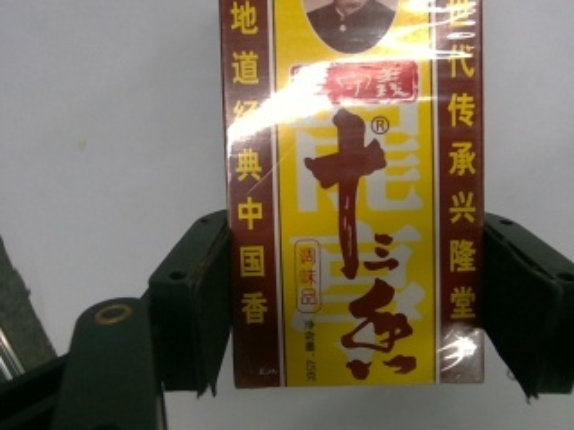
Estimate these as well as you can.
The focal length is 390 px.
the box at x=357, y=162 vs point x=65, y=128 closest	box at x=357, y=162
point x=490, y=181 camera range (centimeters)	12.1
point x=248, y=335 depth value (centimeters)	8.3
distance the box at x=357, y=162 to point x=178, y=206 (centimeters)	7.6
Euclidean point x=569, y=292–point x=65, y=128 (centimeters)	15.2
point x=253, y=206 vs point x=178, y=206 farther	point x=178, y=206
